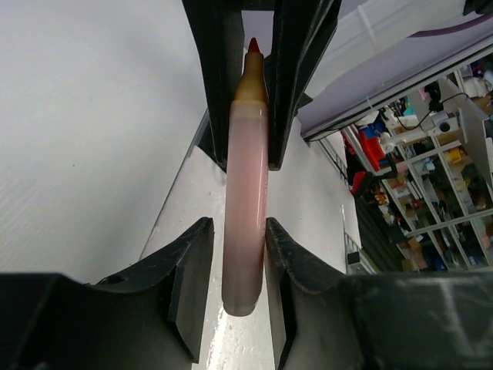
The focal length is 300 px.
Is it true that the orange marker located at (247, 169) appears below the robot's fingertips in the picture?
no
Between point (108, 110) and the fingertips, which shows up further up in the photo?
point (108, 110)
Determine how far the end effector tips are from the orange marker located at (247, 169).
4.8 centimetres
